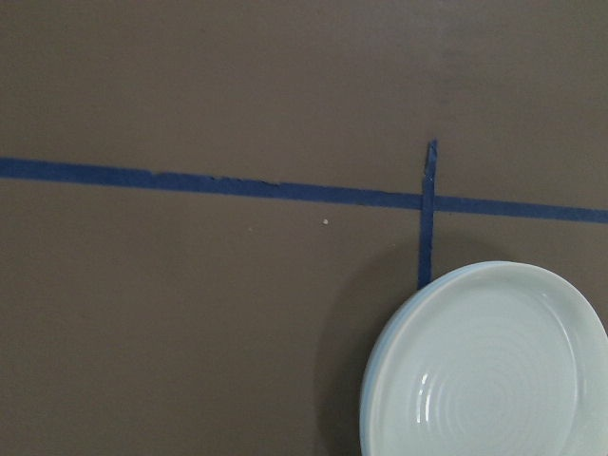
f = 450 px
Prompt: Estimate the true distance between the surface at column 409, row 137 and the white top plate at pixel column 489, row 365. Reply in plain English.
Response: Looks like 16.4 cm.

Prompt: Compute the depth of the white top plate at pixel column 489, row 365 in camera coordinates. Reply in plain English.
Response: Depth: 30.4 cm.

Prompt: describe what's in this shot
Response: A round, pale dish sits at the lower right of a brownish surface, with blue tape strips crossing near it.

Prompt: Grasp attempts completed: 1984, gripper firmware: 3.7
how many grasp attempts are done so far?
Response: 1984 grasp attempts have been completed.

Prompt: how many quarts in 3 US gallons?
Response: There are 12 quarts in 3 US gallons.

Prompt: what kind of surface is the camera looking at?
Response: It's a plain brownish-grey surface marked with strips of blue tape.

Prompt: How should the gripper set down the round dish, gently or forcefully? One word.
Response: Gently

